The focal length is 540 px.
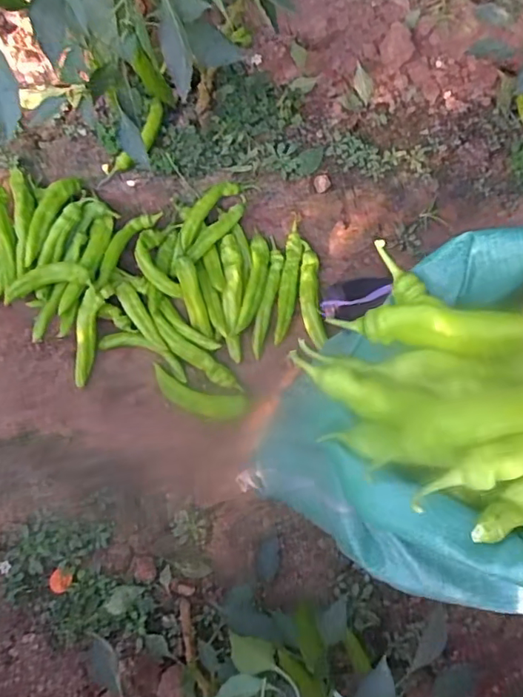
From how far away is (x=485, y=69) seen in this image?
1.118m

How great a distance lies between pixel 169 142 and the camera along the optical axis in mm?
1129

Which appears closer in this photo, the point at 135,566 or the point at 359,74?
the point at 135,566

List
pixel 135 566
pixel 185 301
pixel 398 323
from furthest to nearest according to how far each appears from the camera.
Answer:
pixel 185 301 → pixel 135 566 → pixel 398 323

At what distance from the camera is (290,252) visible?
1100mm

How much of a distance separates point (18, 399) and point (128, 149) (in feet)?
1.803

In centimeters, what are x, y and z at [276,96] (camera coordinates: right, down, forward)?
(3.2, -52.6, 113.5)

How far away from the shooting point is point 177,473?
1.000 m

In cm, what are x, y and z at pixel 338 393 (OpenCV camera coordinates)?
(6.9, 4.0, 49.1)

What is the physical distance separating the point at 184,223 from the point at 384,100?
0.492 meters

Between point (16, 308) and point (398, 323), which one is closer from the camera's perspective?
point (398, 323)

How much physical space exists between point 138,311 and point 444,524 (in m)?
0.750

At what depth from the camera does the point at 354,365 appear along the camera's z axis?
504 mm

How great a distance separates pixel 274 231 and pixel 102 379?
45.5 cm

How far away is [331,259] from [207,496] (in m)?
0.536

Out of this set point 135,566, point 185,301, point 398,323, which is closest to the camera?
point 398,323

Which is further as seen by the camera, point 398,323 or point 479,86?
point 479,86

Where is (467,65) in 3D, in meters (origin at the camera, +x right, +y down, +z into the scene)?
(0.424, -0.582, 1.118)

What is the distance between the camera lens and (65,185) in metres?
1.049

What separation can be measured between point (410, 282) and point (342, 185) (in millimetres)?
646

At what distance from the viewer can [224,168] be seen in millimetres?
1128

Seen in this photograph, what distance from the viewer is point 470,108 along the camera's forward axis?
113.1 cm

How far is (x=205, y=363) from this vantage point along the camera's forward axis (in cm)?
104.3
